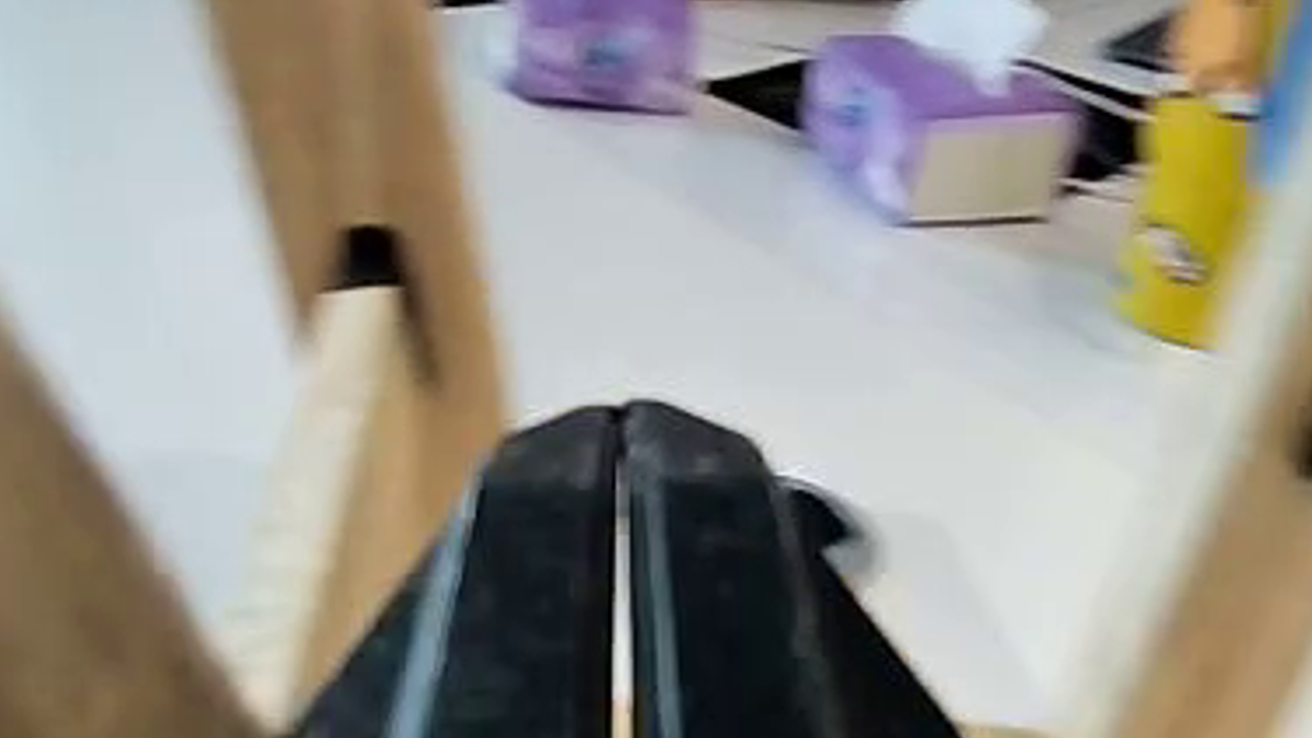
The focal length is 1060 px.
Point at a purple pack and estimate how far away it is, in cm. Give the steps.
Pixel: (600, 26)
Endpoints: (510, 40), (692, 33)
Size in pixels = √((692 - 510)² + (40 - 33)²) = 182 px
Real size ≈ 11.0 cm
Distance from the camera = focal length × real size / size in pixels = 1060 × 11.0 / 182 = 64.1 cm
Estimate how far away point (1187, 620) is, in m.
0.20
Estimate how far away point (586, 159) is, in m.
0.59
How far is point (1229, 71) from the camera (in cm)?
40.8
